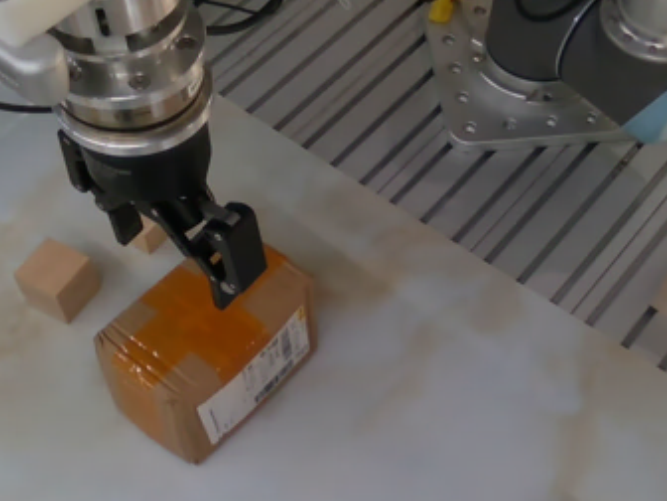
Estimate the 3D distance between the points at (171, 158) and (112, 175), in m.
0.036
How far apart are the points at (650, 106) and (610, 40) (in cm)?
7.2
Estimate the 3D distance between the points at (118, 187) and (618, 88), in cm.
55.1
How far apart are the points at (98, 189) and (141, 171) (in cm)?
12.4
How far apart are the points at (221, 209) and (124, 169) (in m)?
0.064
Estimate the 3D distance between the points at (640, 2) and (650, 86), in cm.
8.6
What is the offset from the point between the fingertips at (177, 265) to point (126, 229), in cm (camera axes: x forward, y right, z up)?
0.1, -3.7, 2.5
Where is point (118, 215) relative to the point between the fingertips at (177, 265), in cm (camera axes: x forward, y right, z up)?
-1.6, -3.8, 3.3
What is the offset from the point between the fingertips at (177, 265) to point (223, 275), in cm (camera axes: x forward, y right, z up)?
-5.9, 4.0, -1.2
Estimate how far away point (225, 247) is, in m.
0.548
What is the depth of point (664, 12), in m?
0.791
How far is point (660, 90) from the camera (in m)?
0.856
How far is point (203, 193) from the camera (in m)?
0.555
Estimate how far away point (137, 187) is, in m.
0.521
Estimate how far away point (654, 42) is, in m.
0.822
